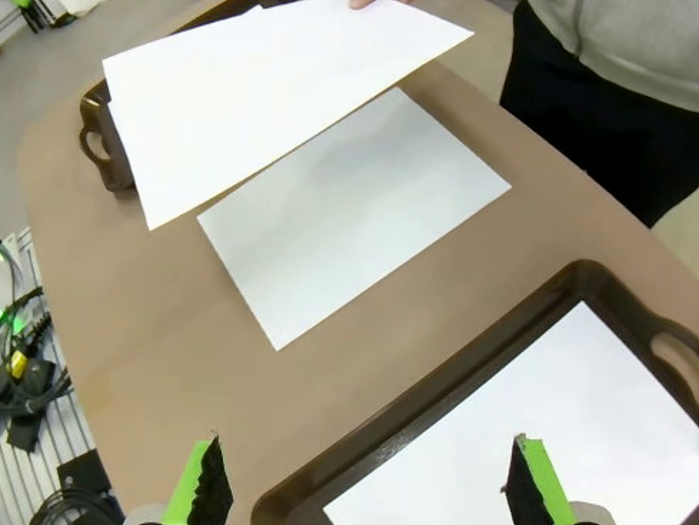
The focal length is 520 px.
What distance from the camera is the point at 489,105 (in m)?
0.586

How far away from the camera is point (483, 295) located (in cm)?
47.4

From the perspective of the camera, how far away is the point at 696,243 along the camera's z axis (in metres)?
1.329

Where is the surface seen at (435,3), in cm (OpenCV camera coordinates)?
(37.0, -115.5, 208.0)

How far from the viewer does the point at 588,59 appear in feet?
1.840

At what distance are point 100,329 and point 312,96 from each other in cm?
37.1

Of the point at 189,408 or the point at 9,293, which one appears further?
the point at 9,293

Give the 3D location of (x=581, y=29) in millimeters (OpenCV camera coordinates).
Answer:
(266, -277, 520)

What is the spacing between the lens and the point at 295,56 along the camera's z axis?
445 mm

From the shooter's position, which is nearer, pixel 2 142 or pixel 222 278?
pixel 222 278

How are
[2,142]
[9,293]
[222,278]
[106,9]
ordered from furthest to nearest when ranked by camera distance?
[106,9], [2,142], [9,293], [222,278]

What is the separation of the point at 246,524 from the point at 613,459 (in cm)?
32.8

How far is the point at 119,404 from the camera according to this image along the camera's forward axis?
504 mm

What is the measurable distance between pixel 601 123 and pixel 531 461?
0.634 metres

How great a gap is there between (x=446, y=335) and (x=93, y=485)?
1.708 ft

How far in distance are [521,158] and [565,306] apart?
7.26 inches

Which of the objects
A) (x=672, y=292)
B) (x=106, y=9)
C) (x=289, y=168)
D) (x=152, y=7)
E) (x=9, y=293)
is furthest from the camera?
(x=106, y=9)

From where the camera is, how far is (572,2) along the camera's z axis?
1.637 feet

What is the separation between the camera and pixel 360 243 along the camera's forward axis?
1.739 ft

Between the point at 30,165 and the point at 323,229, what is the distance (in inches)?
22.54

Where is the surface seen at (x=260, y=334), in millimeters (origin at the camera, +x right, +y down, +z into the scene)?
(-89, 71, 507)

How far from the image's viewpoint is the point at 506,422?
407 mm

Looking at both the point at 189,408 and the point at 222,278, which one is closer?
the point at 189,408
